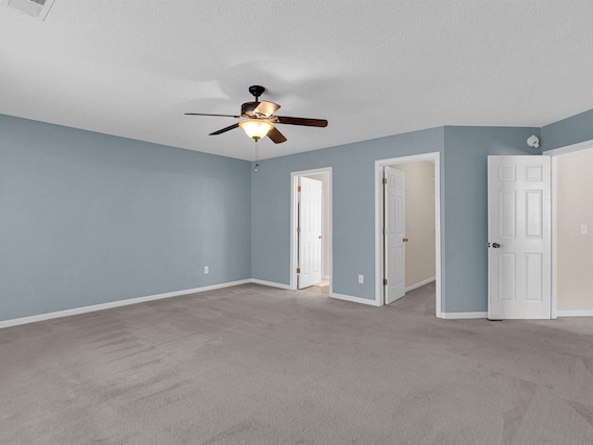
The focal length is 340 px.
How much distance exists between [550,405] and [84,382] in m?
3.33

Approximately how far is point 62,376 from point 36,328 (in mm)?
1585

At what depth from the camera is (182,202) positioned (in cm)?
560

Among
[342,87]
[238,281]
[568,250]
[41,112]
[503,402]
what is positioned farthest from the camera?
[238,281]

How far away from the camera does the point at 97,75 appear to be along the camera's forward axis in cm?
276

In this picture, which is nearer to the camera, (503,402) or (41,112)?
(503,402)

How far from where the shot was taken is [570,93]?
3280 millimetres

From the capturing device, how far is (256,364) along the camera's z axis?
114 inches

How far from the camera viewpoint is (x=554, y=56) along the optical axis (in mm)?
2551

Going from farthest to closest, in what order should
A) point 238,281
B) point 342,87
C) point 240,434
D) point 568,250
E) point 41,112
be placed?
point 238,281, point 568,250, point 41,112, point 342,87, point 240,434

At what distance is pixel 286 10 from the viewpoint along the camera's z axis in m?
1.96

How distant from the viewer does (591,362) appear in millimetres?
3017

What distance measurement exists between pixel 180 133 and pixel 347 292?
341 centimetres

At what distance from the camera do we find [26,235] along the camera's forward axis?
156 inches

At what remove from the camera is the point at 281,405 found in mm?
2258

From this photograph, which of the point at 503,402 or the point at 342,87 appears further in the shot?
the point at 342,87

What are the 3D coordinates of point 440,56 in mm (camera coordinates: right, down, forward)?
(1061, -1227, 2527)

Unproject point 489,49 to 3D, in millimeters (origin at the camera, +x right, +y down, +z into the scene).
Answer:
(1362, -1226, 2431)

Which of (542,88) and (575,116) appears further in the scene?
(575,116)

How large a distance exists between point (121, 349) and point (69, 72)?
252 cm

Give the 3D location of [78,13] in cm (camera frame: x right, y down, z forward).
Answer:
(-129, -124, 194)

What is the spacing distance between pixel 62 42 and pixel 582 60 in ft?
12.4

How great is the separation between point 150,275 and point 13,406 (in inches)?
121
